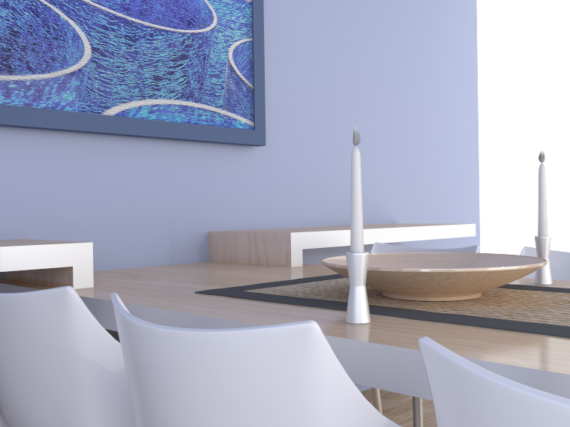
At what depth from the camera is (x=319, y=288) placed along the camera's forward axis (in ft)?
5.49

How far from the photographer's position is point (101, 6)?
2265mm

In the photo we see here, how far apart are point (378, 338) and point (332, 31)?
8.02ft

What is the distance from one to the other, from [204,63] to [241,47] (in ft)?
0.71

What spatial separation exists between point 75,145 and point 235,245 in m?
0.69

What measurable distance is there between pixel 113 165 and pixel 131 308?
103 cm

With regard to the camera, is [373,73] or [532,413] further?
[373,73]

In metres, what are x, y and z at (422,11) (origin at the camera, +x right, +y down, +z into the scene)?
(0.78, -1.15, 3.77)

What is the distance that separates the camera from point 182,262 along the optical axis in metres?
2.58

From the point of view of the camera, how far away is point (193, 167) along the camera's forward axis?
103 inches

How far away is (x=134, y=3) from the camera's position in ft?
7.73

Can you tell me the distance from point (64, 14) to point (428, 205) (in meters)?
2.32

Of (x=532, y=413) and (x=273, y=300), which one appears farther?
(x=273, y=300)

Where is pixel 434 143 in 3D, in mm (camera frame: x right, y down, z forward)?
(867, -406, 3850)

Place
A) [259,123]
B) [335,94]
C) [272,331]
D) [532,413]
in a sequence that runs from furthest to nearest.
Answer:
[335,94]
[259,123]
[272,331]
[532,413]

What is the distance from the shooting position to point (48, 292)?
1164 mm

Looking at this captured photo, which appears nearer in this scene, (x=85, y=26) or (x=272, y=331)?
(x=272, y=331)

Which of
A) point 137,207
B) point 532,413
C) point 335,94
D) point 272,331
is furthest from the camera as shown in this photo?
point 335,94

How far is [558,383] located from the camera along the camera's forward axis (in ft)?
2.60

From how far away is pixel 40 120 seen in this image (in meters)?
2.11

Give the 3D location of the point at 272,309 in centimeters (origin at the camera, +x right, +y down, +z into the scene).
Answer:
(-3, 19, 135)

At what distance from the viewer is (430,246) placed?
3.81 m

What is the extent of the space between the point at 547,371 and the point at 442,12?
3.46 m
